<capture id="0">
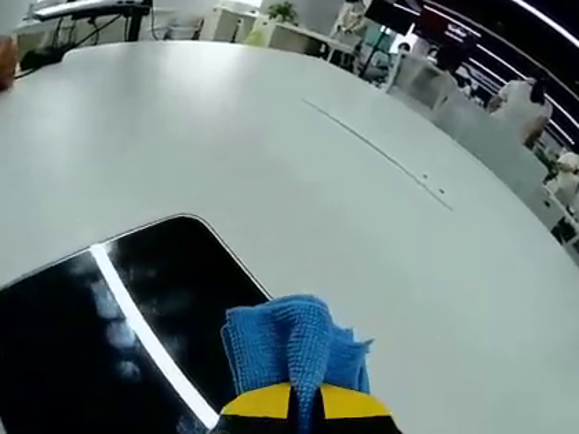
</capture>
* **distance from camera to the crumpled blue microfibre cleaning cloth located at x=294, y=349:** 106mm.
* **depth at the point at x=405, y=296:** 196mm.
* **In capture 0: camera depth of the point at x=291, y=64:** 743mm.
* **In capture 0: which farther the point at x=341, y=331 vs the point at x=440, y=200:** The point at x=440, y=200.
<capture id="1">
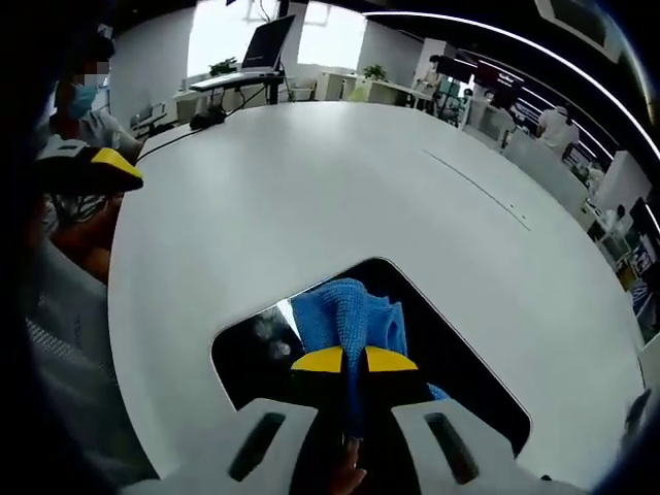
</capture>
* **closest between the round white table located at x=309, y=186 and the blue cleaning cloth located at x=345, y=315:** The blue cleaning cloth.
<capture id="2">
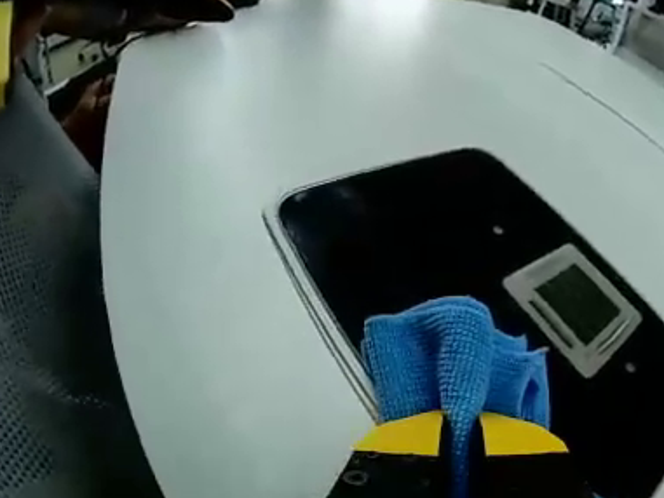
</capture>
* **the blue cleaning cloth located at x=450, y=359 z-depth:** 108mm.
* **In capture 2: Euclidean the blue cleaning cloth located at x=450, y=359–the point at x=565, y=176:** 211mm.
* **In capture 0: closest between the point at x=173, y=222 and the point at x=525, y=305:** The point at x=173, y=222.
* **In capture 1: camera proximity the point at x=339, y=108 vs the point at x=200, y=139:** The point at x=200, y=139.
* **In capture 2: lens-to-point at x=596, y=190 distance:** 229mm.
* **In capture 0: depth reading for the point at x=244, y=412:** 75mm.
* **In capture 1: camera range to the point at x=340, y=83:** 3139mm.
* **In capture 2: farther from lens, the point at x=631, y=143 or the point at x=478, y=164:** The point at x=631, y=143.
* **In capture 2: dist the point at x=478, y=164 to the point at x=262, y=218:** 145mm.
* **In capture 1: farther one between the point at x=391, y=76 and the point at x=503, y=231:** The point at x=391, y=76.
